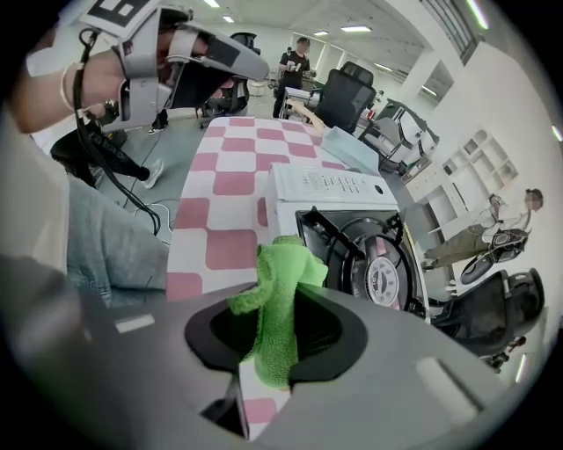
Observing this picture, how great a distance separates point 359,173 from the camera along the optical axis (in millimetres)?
228

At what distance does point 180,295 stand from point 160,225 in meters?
1.063

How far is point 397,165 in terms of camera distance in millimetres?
1818

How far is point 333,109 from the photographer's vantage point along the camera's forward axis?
3.624ft

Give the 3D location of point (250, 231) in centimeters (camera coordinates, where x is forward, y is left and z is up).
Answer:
(22.0, 5.2, -2.0)

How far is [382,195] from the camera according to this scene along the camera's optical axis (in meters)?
0.216

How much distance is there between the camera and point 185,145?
1.269 meters

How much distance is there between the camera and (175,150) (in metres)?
1.208

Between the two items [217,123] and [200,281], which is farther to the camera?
[217,123]

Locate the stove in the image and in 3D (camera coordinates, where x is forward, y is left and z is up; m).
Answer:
(338, 188), at (0.190, -0.088, 0.048)

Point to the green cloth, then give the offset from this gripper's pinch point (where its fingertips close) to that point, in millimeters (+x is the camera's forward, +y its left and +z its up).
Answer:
[279,294], offset (-24, -6, 2)

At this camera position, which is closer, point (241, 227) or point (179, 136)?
point (241, 227)

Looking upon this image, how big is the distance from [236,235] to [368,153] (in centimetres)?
52.2

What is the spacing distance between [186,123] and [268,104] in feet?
6.872

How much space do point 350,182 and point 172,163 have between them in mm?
1663

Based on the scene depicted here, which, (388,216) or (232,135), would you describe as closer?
(388,216)

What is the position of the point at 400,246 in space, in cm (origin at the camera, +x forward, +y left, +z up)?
(16.2, -18.6, -4.1)

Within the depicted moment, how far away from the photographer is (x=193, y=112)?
166.1 cm

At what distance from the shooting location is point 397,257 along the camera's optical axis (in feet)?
0.530
